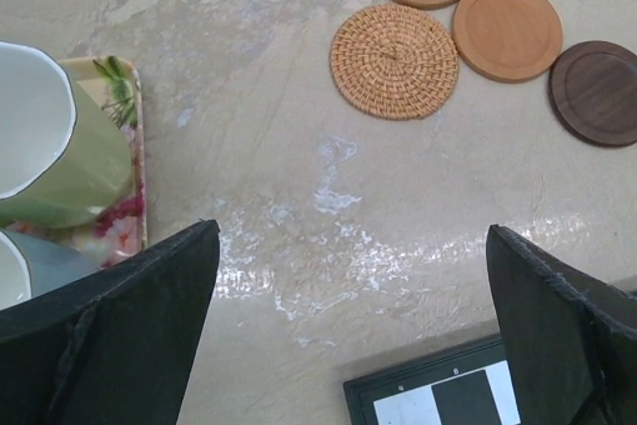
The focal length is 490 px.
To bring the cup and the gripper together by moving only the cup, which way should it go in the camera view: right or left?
right

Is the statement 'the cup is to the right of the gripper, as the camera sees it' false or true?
false

